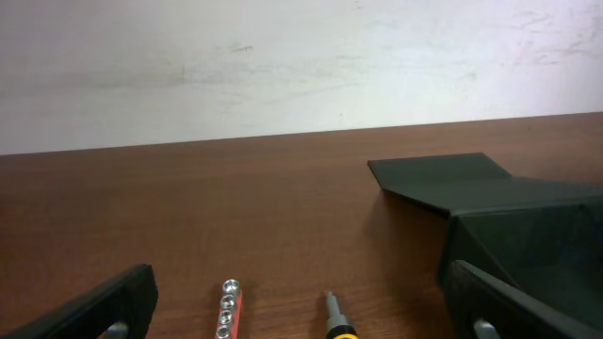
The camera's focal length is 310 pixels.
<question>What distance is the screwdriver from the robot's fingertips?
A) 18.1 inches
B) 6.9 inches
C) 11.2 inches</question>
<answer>B) 6.9 inches</answer>
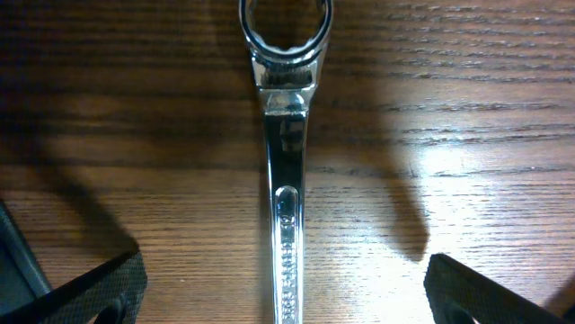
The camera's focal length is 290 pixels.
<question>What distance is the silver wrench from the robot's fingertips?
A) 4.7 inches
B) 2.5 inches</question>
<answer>B) 2.5 inches</answer>
